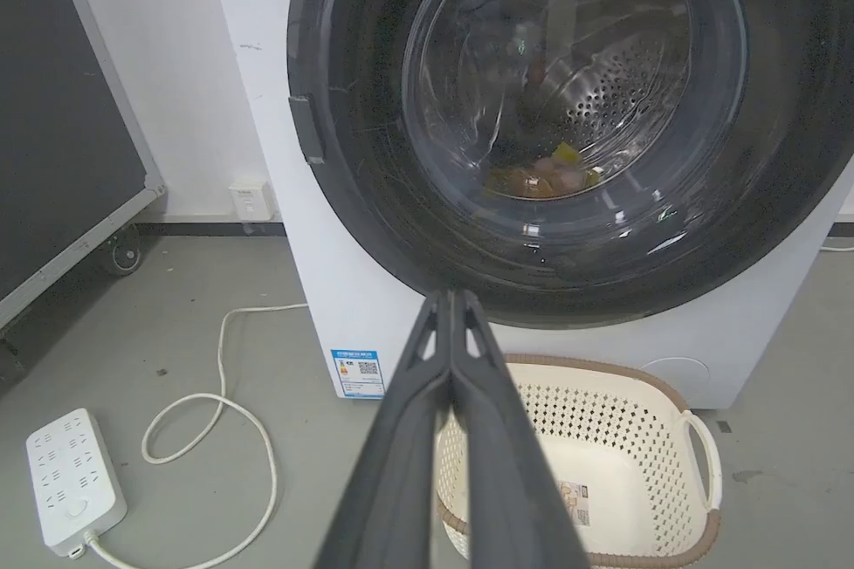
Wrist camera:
> Suppose a robot must pull the white power strip @ (80, 503), not push it, so it ends up further off-centre in the image. Which side of the white power strip @ (80, 503) should the gripper hold, left or right?
left
> If the camera panned right, would the white power strip @ (80, 503)'s distance from the centre of the view grow?
yes
